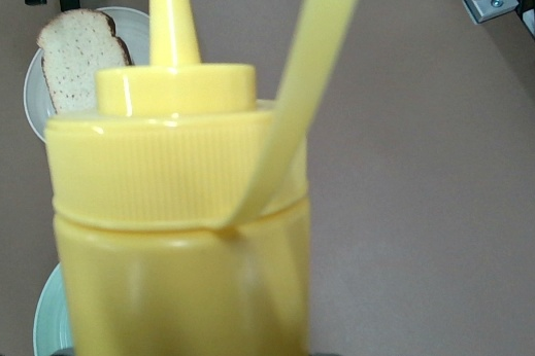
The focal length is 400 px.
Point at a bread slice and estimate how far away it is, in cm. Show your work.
Location: (80, 44)
Endpoints: (43, 70), (126, 47)
Span in the image = √((126 - 43)² + (70 - 47)²) = 86 px
True span ≈ 9.4 cm
Depth = focal length × true span / span in the image = 400 × 9.4 / 86 = 43.7 cm
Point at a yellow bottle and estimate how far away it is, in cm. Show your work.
Location: (188, 307)
Endpoints: (54, 193), (305, 172)
Span in the image = √((305 - 54)² + (193 - 172)²) = 252 px
True span ≈ 5.1 cm
Depth = focal length × true span / span in the image = 400 × 5.1 / 252 = 8.1 cm
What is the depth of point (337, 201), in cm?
41.7
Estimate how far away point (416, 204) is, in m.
0.403
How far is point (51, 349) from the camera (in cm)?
41.1
